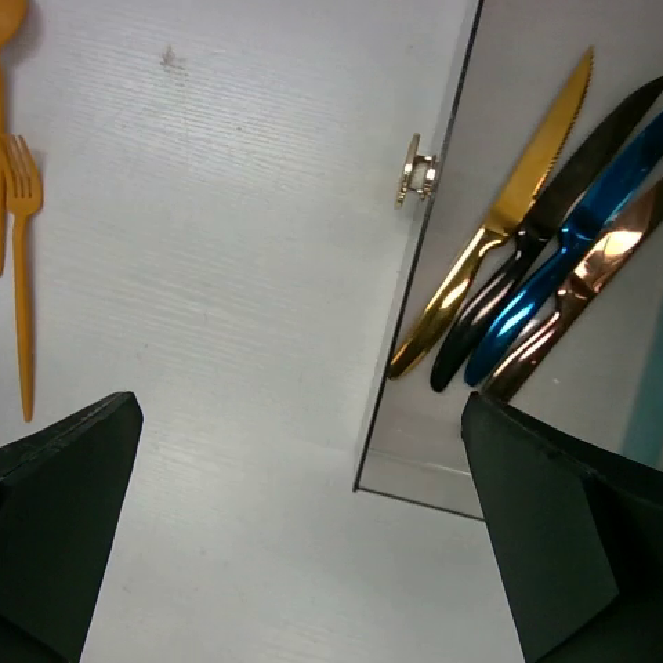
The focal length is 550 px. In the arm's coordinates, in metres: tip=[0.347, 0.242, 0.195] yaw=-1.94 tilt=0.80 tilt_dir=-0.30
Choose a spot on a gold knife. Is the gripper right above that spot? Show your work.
Gold knife: at (537, 159)
Going straight down, the gripper lands at: (323, 345)
Offset right in the image ≈ 0.124 m
Offset up in the image ≈ 0.108 m
Image right, in the arm's axes = (cos(yaw), sin(yaw)) = (cos(-1.94), sin(-1.94)) = (-0.361, -0.933)
Image up, in the arm's axes = (-sin(yaw), cos(yaw)) = (0.933, -0.361)
Move = offset right × image right + offset up × image up = 0.124 × (-0.361, -0.933) + 0.108 × (0.933, -0.361) = (0.056, -0.155) m
Goal = tip + move = (0.347, 0.242) + (0.056, -0.155) = (0.403, 0.087) m
Distance to move = √(0.056² + (-0.155)²) = 0.165 m
Lined up (within 0.02 m)? 0.165 ≥ 0.02, so no
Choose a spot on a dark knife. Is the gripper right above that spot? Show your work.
Dark knife: at (543, 220)
Going straight down, the gripper lands at: (323, 345)
Offset right in the image ≈ 0.128 m
Offset up in the image ≈ 0.073 m
Image right, in the arm's axes = (cos(yaw), sin(yaw)) = (cos(-1.94), sin(-1.94)) = (-0.361, -0.933)
Image up, in the arm's axes = (-sin(yaw), cos(yaw)) = (0.933, -0.361)
Move = offset right × image right + offset up × image up = 0.128 × (-0.361, -0.933) + 0.073 × (0.933, -0.361) = (0.022, -0.146) m
Goal = tip + move = (0.347, 0.242) + (0.022, -0.146) = (0.369, 0.096) m
Distance to move = √(0.022² + (-0.146)²) = 0.148 m
Lined up (within 0.02 m)? 0.148 ≥ 0.02, so no
